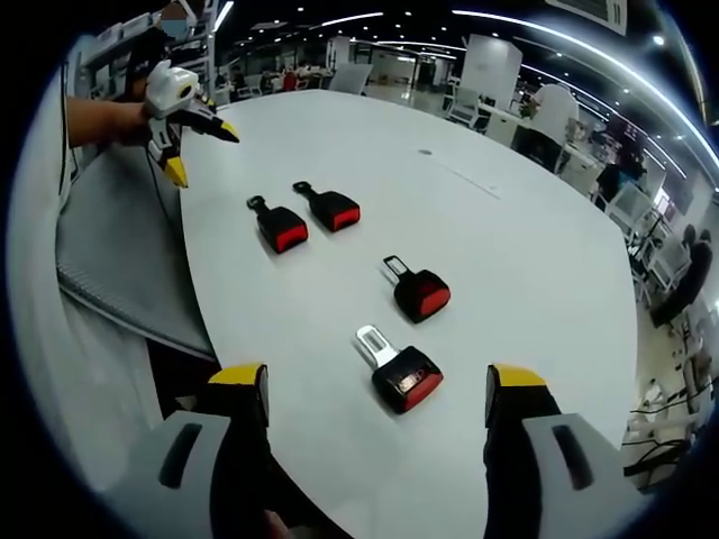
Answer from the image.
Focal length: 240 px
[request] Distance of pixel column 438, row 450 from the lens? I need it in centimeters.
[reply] The distance between the lens and pixel column 438, row 450 is 16.6 centimeters.
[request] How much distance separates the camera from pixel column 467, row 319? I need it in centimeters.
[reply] Pixel column 467, row 319 sits 27.2 centimeters from the camera.
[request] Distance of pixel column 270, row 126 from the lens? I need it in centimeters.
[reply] The estimated depth of pixel column 270, row 126 from the camera is 76.5 centimeters.
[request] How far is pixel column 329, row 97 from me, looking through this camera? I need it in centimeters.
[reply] The distance from the camera to pixel column 329, row 97 is 123.8 centimeters.
